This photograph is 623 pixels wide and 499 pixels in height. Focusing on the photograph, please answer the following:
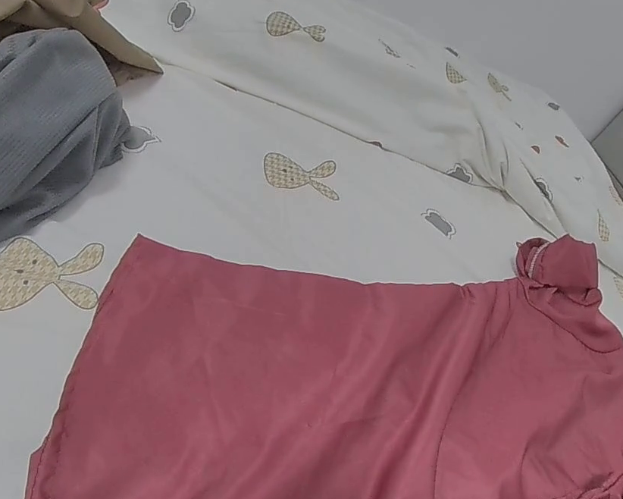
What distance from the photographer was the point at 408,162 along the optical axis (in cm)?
53.8

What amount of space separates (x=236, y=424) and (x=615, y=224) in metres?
0.729

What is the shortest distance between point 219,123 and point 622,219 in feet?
2.378

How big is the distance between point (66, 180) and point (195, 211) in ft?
0.335

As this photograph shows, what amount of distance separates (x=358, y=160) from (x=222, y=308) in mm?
289

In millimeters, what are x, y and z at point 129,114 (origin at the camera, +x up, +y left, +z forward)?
(143, 186, 401)

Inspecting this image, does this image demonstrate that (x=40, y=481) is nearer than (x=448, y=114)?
Yes

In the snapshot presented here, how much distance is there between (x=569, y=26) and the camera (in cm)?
90.8

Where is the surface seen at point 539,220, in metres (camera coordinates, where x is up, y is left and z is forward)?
(0.062, -0.356, 0.572)

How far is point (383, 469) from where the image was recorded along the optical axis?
8.40 inches

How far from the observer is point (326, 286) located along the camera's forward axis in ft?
1.007

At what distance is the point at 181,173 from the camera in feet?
1.178

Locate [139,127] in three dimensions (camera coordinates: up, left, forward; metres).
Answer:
(0.124, 0.169, 0.389)

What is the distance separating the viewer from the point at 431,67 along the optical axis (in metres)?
0.754

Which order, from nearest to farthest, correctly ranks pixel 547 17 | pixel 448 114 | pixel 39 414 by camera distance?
pixel 39 414
pixel 448 114
pixel 547 17

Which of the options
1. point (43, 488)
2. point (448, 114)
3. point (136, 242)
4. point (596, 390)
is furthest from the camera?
point (448, 114)

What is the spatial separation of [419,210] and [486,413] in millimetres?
260

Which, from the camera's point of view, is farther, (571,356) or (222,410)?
(571,356)

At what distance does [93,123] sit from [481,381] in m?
0.357

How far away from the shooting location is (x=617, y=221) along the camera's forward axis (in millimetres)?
617

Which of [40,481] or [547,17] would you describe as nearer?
[40,481]

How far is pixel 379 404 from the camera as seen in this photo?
0.244m

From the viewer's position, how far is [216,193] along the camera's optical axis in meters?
0.356
